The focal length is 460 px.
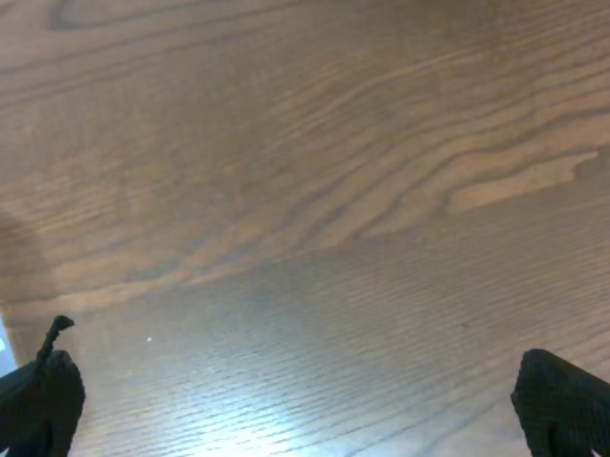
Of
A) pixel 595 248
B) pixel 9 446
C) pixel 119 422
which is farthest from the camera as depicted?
pixel 119 422

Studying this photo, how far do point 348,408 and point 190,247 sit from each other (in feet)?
0.601

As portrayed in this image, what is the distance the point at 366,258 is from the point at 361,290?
2.6cm

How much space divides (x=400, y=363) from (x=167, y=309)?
195 millimetres

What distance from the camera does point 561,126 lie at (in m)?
0.355

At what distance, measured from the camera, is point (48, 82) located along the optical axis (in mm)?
395

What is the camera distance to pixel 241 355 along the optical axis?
0.373m

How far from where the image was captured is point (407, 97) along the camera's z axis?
0.366 m

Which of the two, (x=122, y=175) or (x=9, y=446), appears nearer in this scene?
(x=9, y=446)

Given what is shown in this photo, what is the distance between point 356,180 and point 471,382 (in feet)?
0.594

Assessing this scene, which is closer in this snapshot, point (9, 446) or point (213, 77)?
point (9, 446)

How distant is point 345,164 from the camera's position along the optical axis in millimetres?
369

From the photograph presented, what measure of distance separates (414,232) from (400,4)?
186mm

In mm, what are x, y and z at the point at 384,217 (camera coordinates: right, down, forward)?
(64, -9, 366)

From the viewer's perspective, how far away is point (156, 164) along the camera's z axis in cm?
38.4

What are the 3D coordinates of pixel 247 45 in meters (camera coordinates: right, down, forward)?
(-0.048, -0.154, 0.379)

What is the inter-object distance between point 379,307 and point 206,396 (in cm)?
15.9

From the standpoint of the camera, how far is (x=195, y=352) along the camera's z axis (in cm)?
37.7

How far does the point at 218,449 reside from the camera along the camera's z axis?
14.68 inches

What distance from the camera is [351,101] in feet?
1.215

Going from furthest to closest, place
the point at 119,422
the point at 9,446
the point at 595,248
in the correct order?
1. the point at 119,422
2. the point at 595,248
3. the point at 9,446

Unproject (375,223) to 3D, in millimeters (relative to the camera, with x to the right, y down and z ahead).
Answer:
(56, -4, 366)
